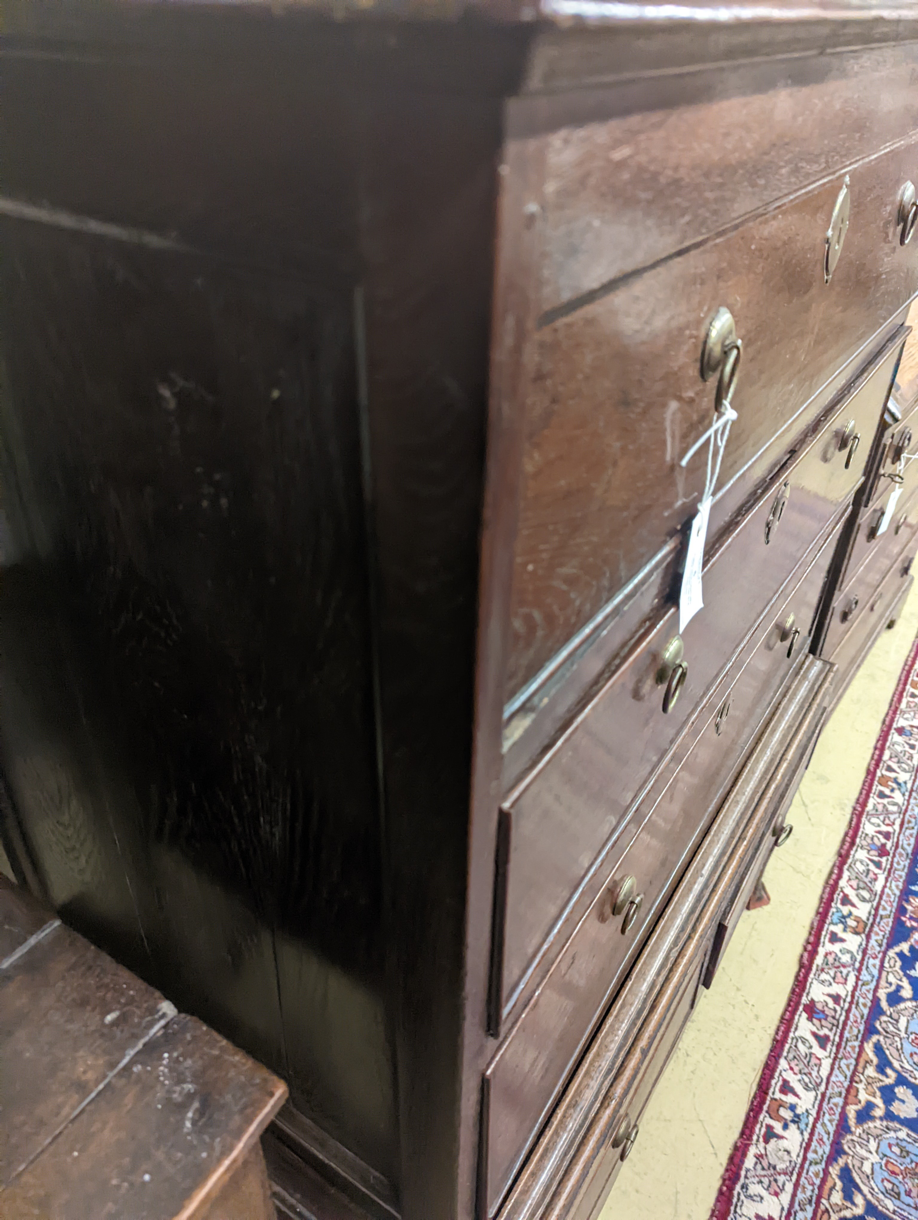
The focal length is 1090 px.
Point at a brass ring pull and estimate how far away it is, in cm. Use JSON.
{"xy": [728, 375], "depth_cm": 56.9}
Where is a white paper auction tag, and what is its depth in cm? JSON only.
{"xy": [694, 566], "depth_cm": 62.9}
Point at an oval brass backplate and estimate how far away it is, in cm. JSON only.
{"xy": [838, 228], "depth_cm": 71.5}
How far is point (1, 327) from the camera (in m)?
0.543
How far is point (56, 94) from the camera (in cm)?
46.5
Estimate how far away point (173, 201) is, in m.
0.452
